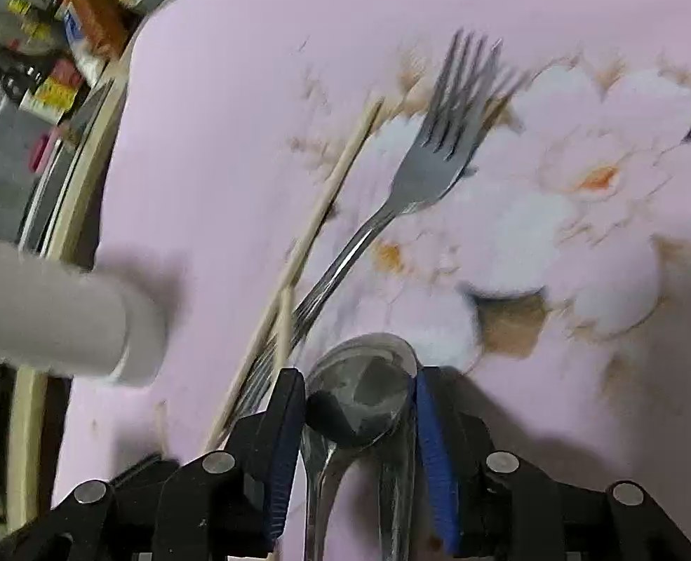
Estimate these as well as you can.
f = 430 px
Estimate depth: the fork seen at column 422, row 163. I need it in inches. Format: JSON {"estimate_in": 5.4}
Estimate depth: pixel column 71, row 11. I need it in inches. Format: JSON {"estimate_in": 19.0}
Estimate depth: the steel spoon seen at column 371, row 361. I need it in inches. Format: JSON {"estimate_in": 4.7}
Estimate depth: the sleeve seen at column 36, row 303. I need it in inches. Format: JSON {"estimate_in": 6.3}
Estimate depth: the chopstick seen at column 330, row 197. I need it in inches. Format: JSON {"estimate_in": 6.4}
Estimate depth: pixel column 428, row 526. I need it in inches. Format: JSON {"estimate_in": 3.9}
